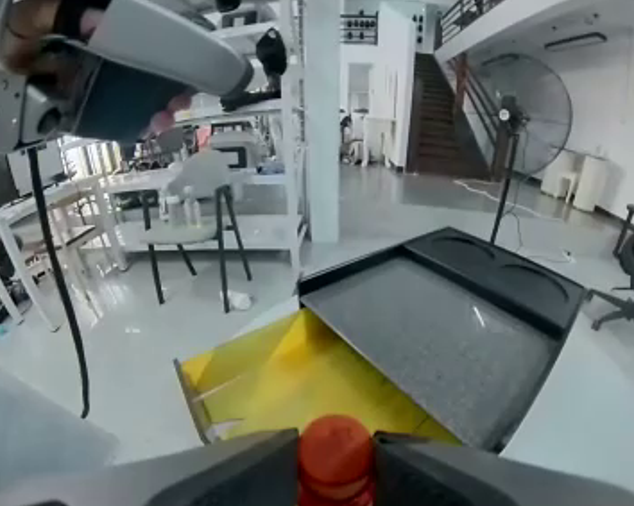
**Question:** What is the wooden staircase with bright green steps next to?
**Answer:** The steps of the staircase are dark brown, not green, and they are near a large standing fan.

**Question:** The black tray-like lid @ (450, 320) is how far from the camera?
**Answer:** 0.22 metres or so.

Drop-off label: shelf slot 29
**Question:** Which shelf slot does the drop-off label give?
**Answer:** Shelf slot 29.

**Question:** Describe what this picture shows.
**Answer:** A gripper holds a round red object in front of a yellow compartment and a dark tray-like panel, in a bright white workspace with desks, chairs, a standing fan and a staircase.

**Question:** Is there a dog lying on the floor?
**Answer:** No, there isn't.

